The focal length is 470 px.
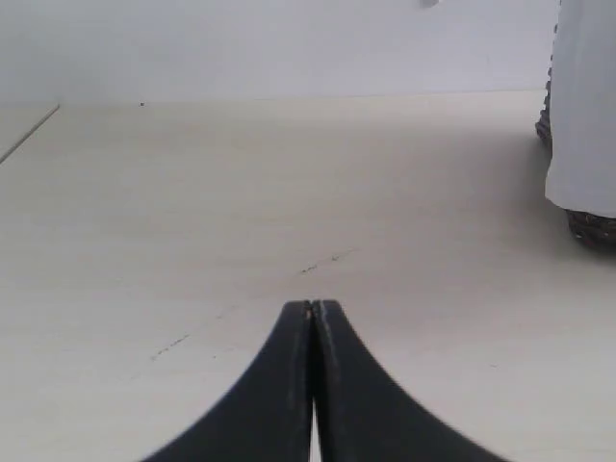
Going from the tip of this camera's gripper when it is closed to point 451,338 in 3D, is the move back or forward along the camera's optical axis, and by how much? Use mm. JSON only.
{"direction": "forward", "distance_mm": 195}

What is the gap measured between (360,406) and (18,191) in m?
0.510

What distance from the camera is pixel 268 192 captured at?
465 millimetres

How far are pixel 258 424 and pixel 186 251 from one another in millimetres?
343

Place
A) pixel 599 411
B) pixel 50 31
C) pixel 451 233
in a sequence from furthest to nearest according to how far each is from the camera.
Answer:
pixel 50 31 → pixel 451 233 → pixel 599 411

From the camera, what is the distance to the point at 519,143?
52.8cm

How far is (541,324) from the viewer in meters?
0.323

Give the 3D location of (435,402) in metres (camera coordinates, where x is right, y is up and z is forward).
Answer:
(0.075, -0.113, 0.279)

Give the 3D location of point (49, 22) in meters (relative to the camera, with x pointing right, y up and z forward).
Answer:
(-0.334, 0.243, 0.623)

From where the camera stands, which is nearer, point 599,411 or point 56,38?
point 599,411

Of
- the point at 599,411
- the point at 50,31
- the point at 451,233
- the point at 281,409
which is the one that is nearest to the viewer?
the point at 281,409

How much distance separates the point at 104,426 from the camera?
0.273 metres

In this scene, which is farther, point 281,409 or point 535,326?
point 535,326

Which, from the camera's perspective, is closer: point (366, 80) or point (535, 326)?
point (535, 326)

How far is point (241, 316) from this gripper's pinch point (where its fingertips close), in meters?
0.224

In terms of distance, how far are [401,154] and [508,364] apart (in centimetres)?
27.1

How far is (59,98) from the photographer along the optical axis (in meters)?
0.679

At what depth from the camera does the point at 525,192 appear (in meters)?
0.451

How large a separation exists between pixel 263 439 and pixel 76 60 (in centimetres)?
70.1

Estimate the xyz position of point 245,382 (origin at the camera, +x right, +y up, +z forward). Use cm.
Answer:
(-1.0, -2.9, 7.9)

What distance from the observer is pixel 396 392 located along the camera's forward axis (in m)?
0.077

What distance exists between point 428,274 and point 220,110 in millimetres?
385

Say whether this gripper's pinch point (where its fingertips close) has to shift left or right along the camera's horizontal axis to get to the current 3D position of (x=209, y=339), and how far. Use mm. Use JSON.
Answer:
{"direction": "left", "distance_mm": 66}

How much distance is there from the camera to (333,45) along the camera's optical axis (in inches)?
25.15

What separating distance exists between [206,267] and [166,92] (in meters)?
0.383

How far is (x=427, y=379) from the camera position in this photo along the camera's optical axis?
0.291 metres

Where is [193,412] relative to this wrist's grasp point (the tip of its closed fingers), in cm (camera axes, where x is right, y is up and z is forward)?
(-6.7, -8.6, 15.8)
